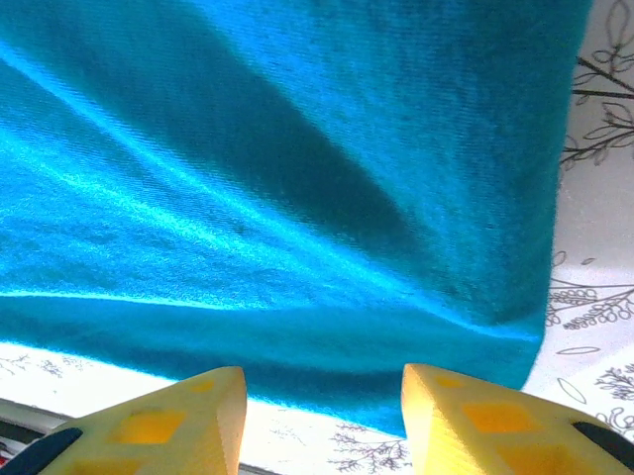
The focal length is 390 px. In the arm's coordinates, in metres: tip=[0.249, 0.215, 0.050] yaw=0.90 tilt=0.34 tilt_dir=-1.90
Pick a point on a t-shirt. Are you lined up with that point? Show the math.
T-shirt: at (297, 148)
Spot straight below the gripper: (355, 303)
Offset right in the picture ≈ -0.016 m
Offset up in the picture ≈ 0.049 m
Picture right, in the arm's axes = (cos(yaw), sin(yaw)) = (cos(0.90), sin(0.90)) = (0.622, 0.783)
Picture up, in the arm's axes = (-sin(yaw), cos(yaw)) = (-0.783, 0.622)
Move = offset right × picture right + offset up × picture up = -0.016 × (0.622, 0.783) + 0.049 × (-0.783, 0.622) = (-0.048, 0.018) m
Goal = tip + move = (0.249, 0.215) + (-0.048, 0.018) = (0.201, 0.233) m
Distance to move = √((-0.048)² + 0.018²) = 0.051 m
Lined up (within 0.02 m)? 0.051 ≥ 0.02, so no
